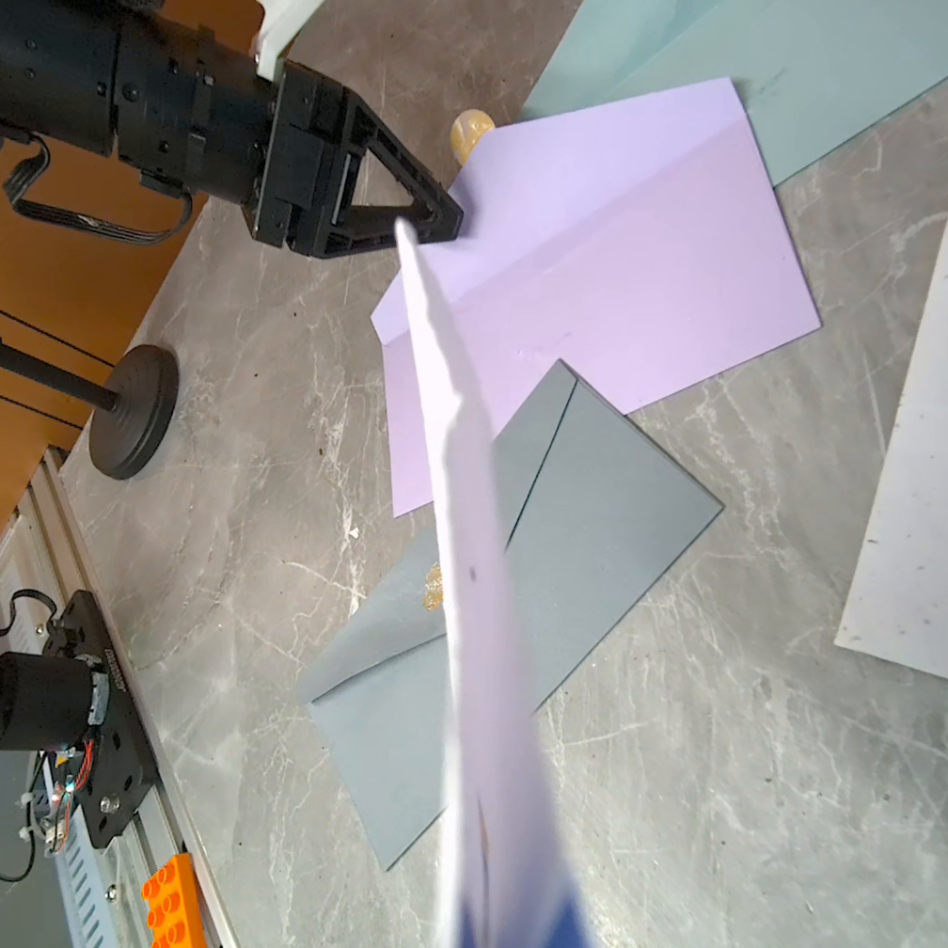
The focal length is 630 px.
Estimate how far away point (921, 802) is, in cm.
19.8
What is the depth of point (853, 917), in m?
0.200
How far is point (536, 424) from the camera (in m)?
0.313
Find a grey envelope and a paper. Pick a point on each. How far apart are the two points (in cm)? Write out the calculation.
Grey envelope: at (606, 507), depth ≈ 28.3 cm
Paper: at (618, 264), depth ≈ 31.0 cm
Gap in the image plane ≈ 11.3 cm
Depth gap = 31.0 - 28.3 = 2.7 cm
Distance = sqrt(gap in the image plane^2 + depth gap^2) = sqrt(11.3^2 + 2.7^2) = 11.6 cm
